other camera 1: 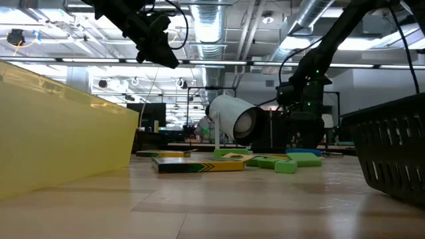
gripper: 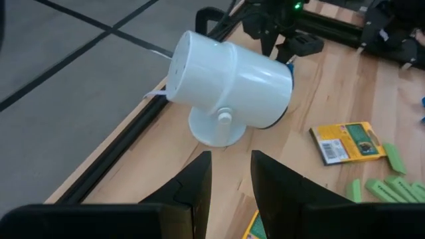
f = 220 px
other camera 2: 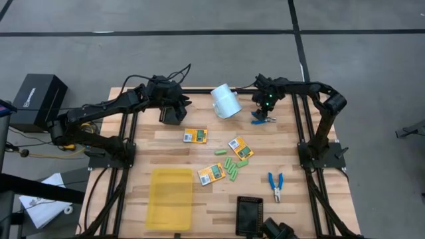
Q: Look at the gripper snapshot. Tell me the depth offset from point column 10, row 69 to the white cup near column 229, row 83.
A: -134.4 cm
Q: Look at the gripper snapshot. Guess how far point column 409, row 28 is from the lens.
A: 46.8 cm
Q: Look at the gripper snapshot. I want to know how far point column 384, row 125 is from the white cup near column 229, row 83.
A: 34.9 cm
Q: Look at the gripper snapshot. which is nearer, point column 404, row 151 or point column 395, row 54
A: Point column 404, row 151
